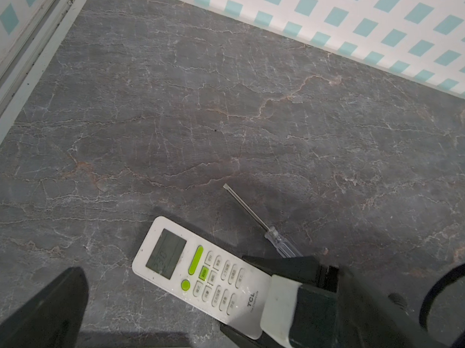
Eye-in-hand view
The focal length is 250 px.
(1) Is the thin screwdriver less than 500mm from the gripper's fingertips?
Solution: yes
